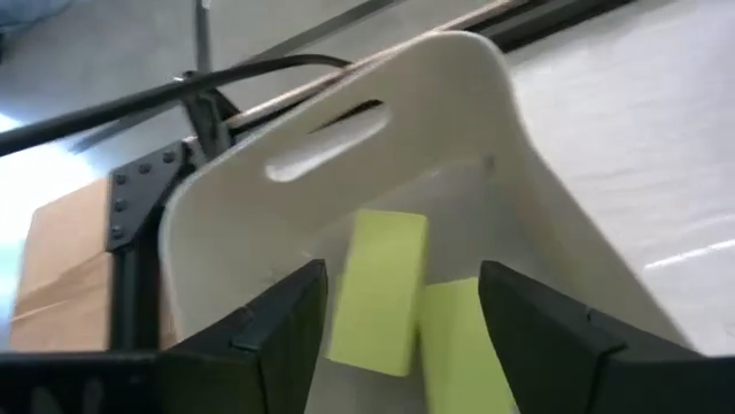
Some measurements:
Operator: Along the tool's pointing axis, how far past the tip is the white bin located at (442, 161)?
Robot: roughly 9.6 centimetres
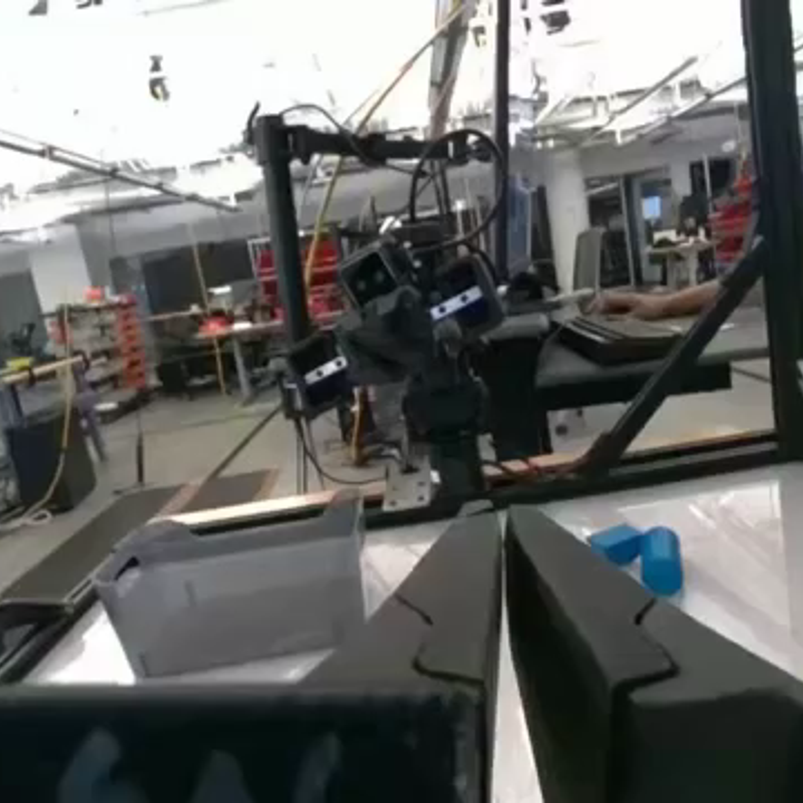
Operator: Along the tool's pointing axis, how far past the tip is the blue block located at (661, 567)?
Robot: roughly 28.0 centimetres
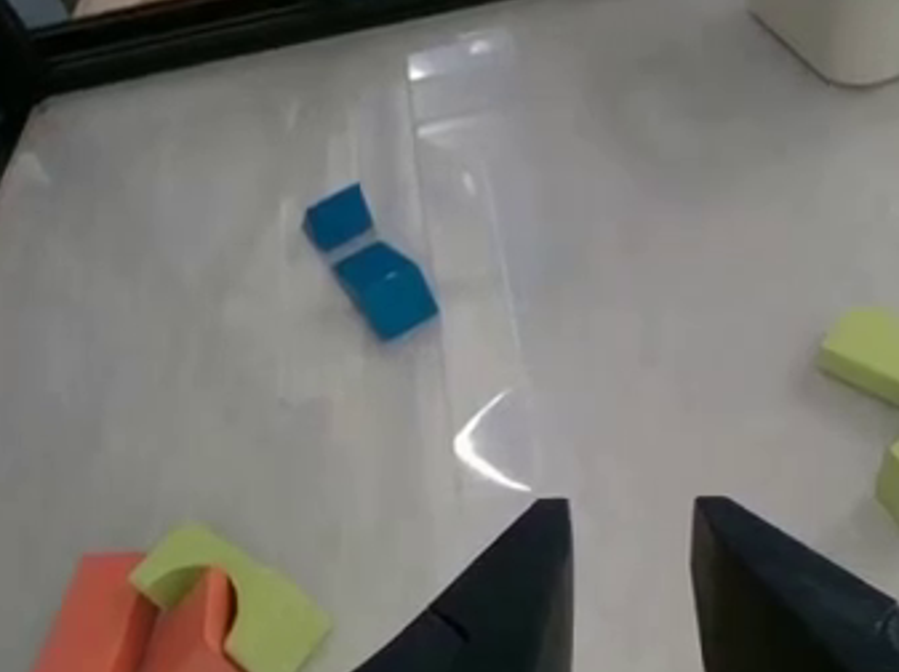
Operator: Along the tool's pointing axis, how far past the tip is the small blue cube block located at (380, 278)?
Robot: roughly 29.7 centimetres
